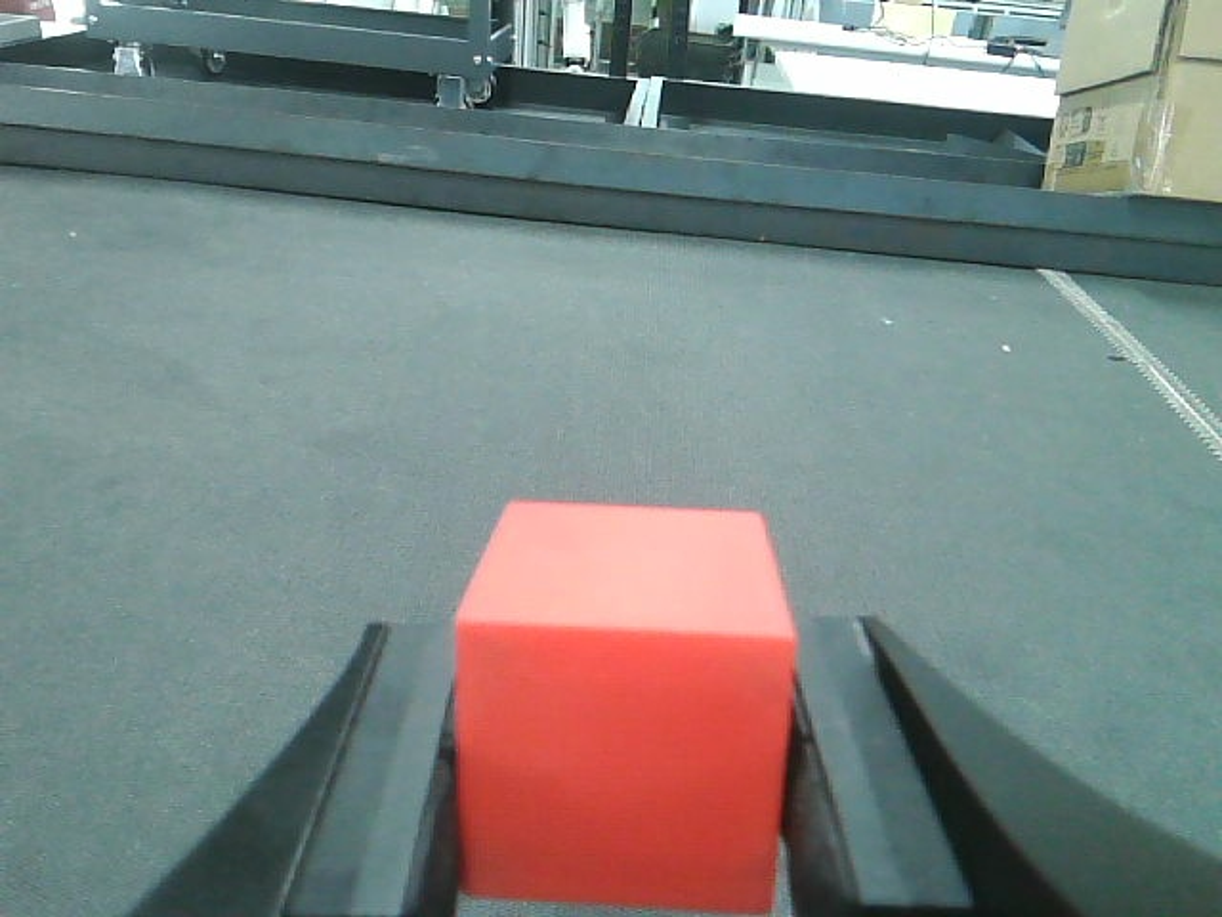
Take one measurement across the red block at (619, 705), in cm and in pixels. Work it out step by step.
Real size ~ 3.3 cm
Opposite edges: (455, 697), (792, 714)
Size in the image = sqrt((792 - 455)**2 + (714 - 697)**2) = 337 px
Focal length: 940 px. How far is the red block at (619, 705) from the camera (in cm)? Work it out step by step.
Distance from the camera = focal length * real size / size in the image = 940 * 3.3 / 337 = 9.2 cm
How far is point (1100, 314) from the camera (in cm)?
82.8
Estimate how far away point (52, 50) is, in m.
1.605
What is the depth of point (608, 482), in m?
0.543
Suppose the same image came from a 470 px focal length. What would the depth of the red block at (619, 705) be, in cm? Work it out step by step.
Distance from the camera = focal length * real size / size in the image = 470 * 3.3 / 337 = 4.6 cm
